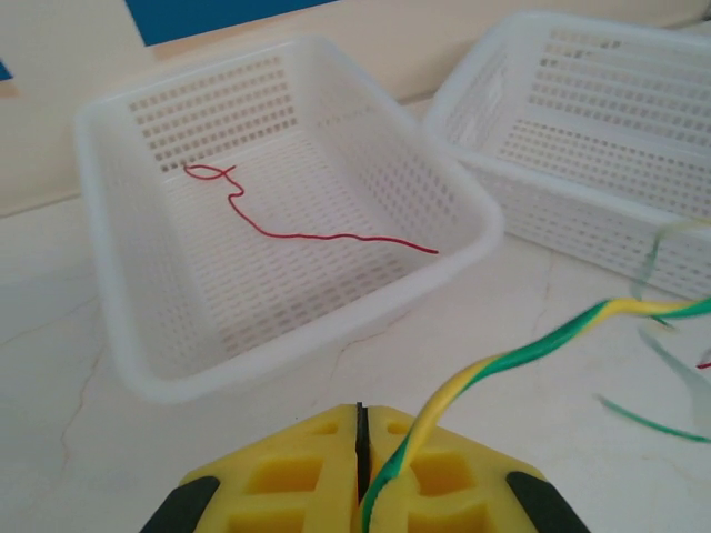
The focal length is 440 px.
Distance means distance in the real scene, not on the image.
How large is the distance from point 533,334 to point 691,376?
0.115 meters

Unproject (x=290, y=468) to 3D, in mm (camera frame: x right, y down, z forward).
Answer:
(-11, 34, 73)

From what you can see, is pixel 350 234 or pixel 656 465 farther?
pixel 350 234

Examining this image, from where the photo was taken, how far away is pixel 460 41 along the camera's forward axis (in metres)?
0.552

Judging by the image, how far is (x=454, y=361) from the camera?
347mm

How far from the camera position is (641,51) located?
0.429m

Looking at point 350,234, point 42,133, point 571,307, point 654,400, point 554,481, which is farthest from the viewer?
point 42,133

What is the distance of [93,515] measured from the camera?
0.977 feet

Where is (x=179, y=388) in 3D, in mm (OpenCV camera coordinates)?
(-97, 67, 239)

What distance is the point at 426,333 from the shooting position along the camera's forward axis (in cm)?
36.3

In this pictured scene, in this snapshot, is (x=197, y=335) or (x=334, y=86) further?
(x=334, y=86)

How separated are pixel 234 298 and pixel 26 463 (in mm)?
193

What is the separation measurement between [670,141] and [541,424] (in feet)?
1.151

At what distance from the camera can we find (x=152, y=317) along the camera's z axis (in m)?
0.297

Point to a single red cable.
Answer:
(301, 235)

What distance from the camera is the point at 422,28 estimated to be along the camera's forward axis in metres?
0.519

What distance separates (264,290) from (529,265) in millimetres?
240

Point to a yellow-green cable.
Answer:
[522, 353]

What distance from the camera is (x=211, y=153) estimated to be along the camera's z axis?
49.6 cm
